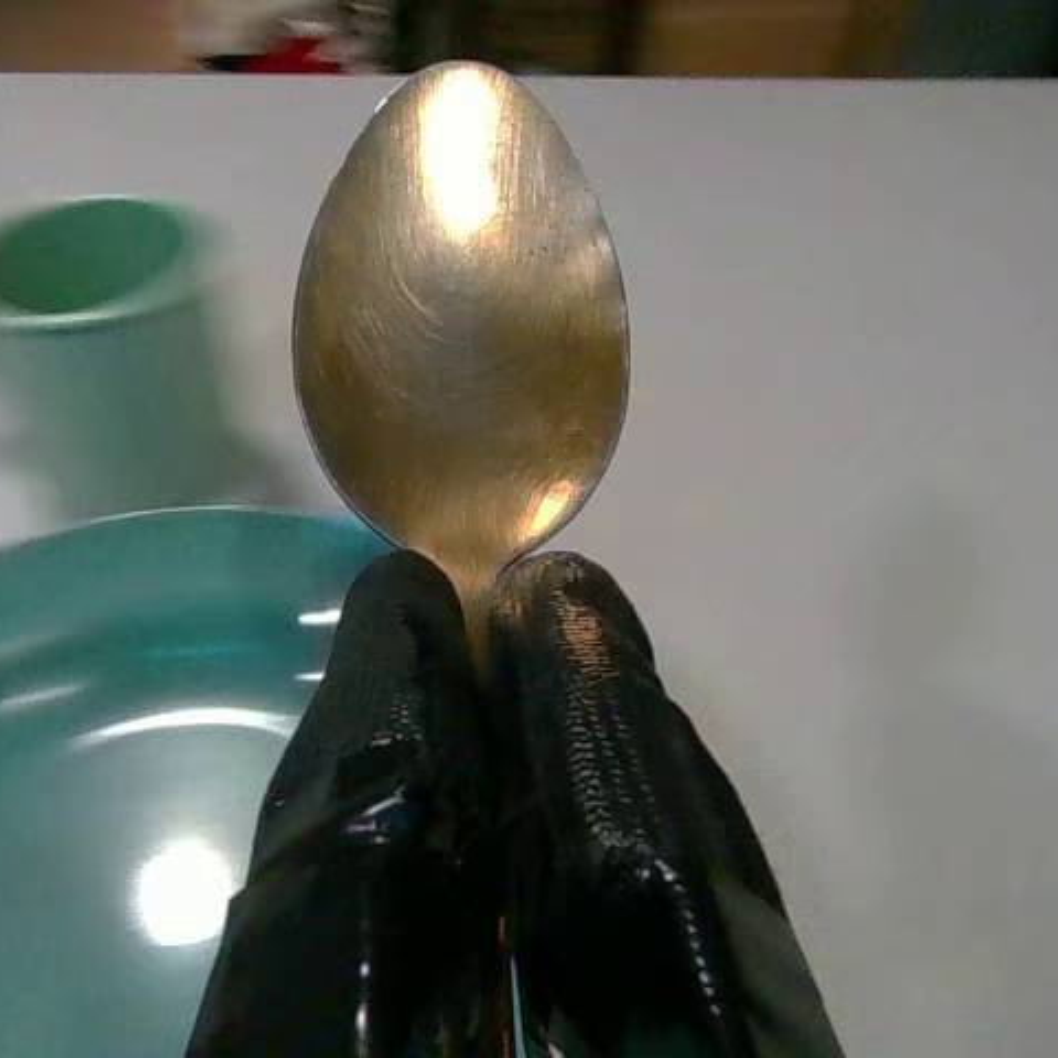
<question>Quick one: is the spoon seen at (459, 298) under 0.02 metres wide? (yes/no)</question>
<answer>no</answer>
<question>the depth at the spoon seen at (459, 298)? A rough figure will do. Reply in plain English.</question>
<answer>It's roughly 0.11 metres from the lens.</answer>
